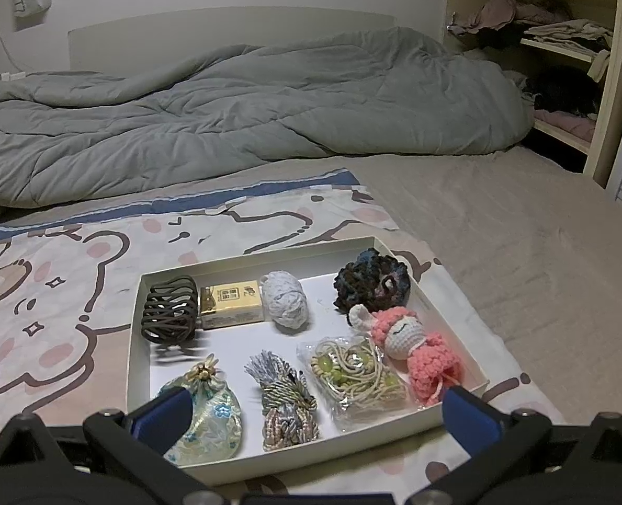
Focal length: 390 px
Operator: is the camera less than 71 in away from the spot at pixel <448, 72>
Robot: Yes.
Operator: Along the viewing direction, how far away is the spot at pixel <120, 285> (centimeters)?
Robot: Approximately 51.2 cm.
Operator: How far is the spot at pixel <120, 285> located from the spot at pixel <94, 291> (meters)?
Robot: Approximately 0.040 m.
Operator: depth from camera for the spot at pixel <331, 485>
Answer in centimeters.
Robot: Approximately 28.3 cm.
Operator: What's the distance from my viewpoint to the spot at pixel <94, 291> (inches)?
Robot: Approximately 19.6 in.
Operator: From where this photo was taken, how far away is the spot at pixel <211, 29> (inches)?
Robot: Approximately 44.9 in.
